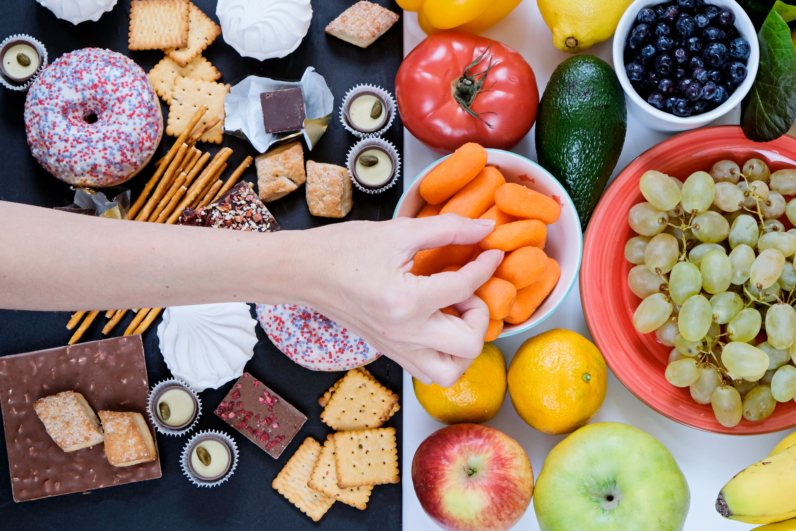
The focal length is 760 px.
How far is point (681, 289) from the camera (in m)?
0.444
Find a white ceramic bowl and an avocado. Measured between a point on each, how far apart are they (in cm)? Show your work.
White ceramic bowl: at (556, 232), depth ~ 48.3 cm
Avocado: at (582, 128), depth ~ 46.7 cm
Difference across the image ~ 6.4 cm
Depth difference = 48.3 - 46.7 = 1.6 cm
Distance = sqrt(difference across the image**2 + depth difference**2) = sqrt(6.4**2 + 1.6**2) = 6.6 cm
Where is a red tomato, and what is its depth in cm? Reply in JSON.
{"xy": [451, 80], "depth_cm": 48.7}
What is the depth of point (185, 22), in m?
0.555
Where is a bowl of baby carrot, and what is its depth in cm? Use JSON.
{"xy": [514, 232], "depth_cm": 44.2}
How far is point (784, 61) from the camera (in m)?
0.443
